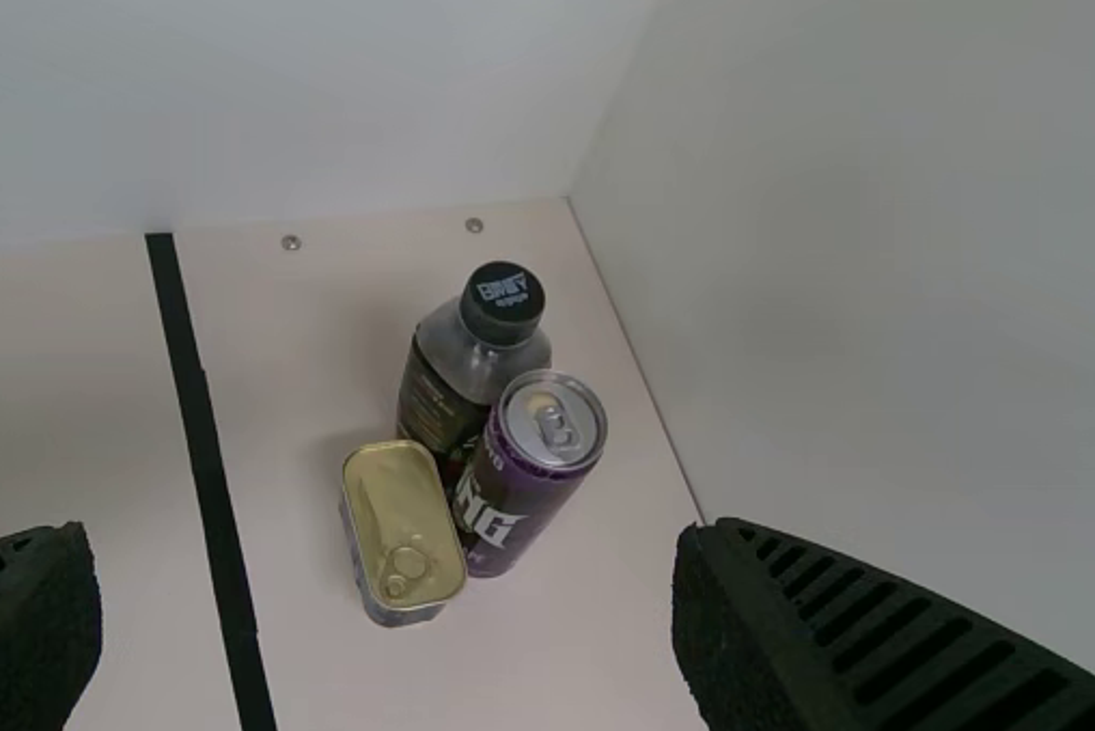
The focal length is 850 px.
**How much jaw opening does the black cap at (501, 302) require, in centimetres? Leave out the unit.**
3.9

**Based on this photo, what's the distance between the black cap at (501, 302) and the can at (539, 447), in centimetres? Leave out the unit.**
7.3

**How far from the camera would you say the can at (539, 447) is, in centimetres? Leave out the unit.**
39.7

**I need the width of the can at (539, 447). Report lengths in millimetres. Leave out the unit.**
50

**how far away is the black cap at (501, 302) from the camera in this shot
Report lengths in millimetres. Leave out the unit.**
409

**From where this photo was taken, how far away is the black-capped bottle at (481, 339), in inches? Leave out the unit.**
16.5

